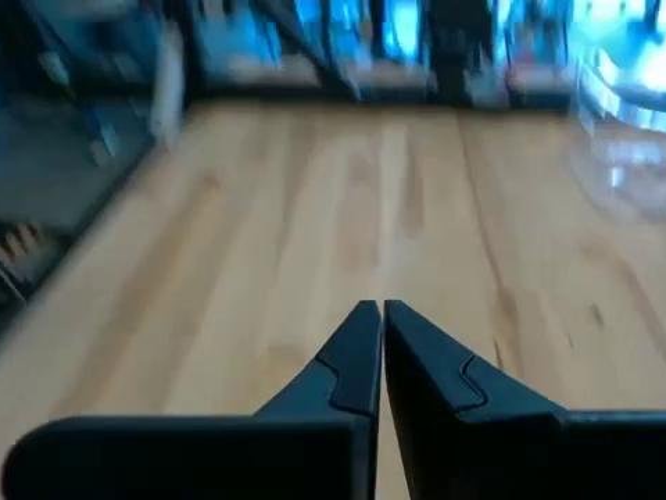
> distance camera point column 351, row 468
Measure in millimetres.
About 35 millimetres
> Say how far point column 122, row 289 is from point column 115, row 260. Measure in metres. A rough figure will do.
About 0.04 metres
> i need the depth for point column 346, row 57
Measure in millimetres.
About 607 millimetres
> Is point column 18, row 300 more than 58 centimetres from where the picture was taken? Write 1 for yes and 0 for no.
0
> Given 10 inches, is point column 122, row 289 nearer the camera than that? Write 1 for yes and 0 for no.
0
